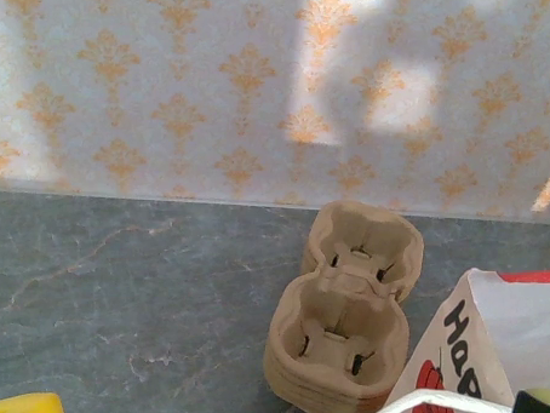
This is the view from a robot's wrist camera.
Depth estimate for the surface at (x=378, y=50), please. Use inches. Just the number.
20.0

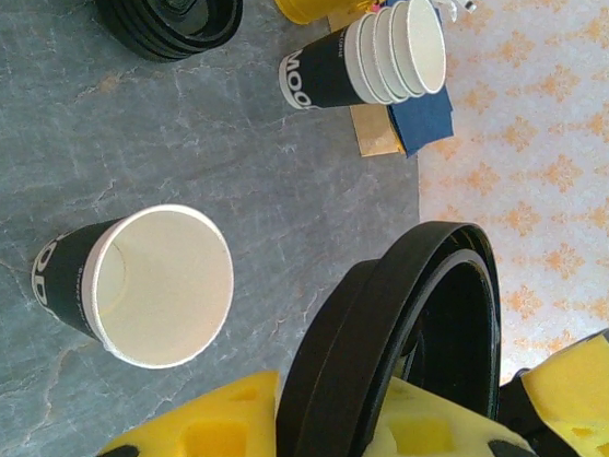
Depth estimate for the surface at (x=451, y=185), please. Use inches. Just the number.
30.7

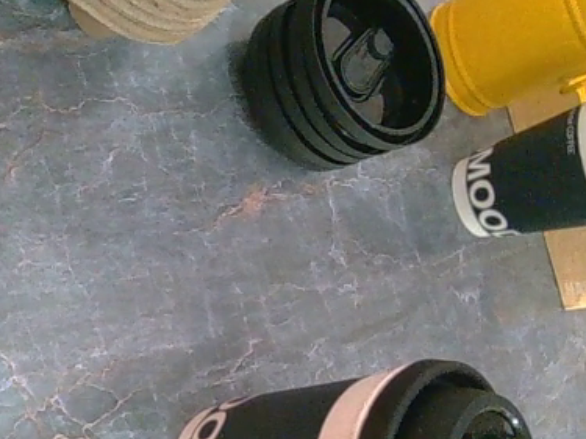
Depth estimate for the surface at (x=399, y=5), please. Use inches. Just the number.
12.9

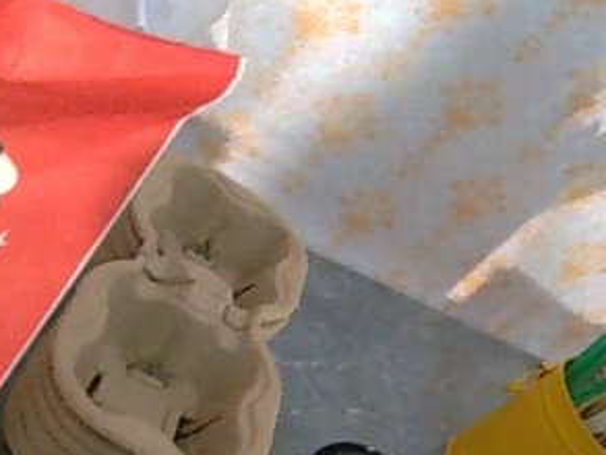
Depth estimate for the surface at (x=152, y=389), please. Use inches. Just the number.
15.4

